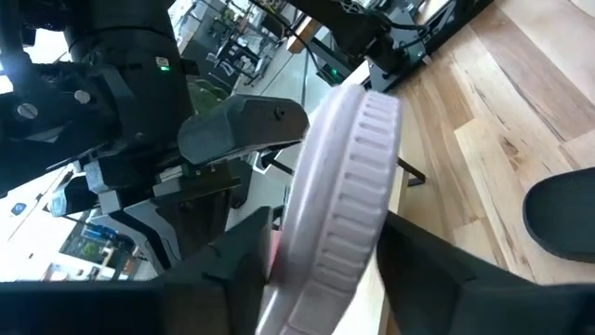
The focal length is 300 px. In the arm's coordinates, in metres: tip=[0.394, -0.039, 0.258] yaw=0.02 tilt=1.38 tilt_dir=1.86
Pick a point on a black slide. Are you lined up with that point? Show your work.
Black slide: at (559, 206)
Going straight down, the gripper lands: below the image
Error right in the image ≈ 0.044 m
Error up in the image ≈ 0.113 m
Image right, in the arm's axes = (cos(yaw), sin(yaw)) = (cos(0.02), sin(0.02)) = (1.000, 0.020)
Image up, in the arm's axes = (-sin(yaw), cos(yaw)) = (-0.020, 1.000)
Move = error right * image right + error up * image up = 0.044 * (1.000, 0.020) + 0.113 * (-0.020, 1.000) = (0.042, 0.114) m
New position = tip + move = (0.394, -0.039) + (0.042, 0.114) = (0.436, 0.075) m
Distance to move = sqrt(0.042^2 + 0.114^2) = 0.121 m
Lined up (within 0.02 m)? 0.121 >= 0.02, so no
